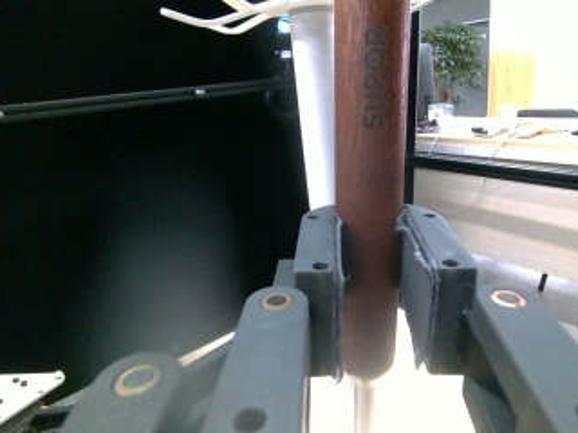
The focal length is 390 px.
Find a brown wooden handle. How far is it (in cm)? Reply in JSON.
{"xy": [372, 22], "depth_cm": 8.3}
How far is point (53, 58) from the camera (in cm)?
104.0
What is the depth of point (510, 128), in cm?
158.9
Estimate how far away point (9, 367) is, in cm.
110.4
